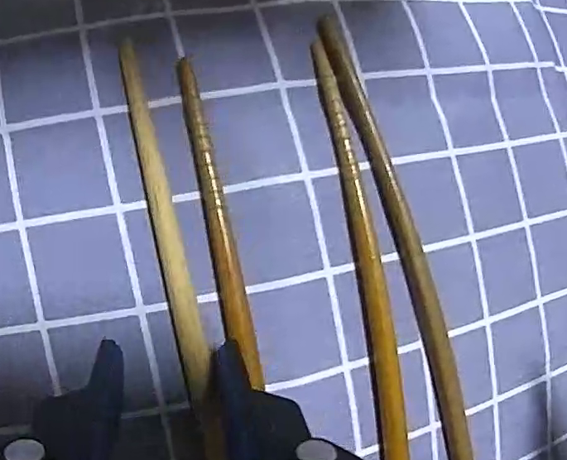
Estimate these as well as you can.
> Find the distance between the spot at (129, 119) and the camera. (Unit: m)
Around 0.134 m.
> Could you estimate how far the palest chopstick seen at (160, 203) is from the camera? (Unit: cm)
Roughly 13.2 cm.
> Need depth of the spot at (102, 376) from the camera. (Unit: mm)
About 101 mm.
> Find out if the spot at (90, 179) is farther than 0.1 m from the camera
Yes.
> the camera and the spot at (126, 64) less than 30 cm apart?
Yes.
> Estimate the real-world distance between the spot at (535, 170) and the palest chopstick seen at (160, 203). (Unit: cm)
That's roughly 13.3 cm.
